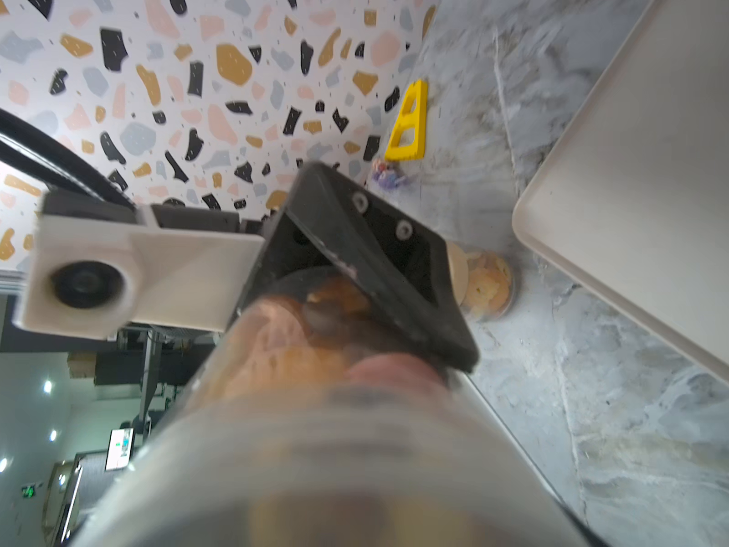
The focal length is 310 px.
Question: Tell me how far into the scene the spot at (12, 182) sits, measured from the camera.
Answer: 469 millimeters

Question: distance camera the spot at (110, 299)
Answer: 106 millimeters

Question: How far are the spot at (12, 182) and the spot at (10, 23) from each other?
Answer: 234 millimeters

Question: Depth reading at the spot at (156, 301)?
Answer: 119 millimeters

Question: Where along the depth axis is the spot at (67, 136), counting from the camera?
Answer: 475 millimeters

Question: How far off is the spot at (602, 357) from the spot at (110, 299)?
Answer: 373 millimeters

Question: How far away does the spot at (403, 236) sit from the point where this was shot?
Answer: 117 millimeters

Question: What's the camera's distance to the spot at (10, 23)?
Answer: 385 millimeters

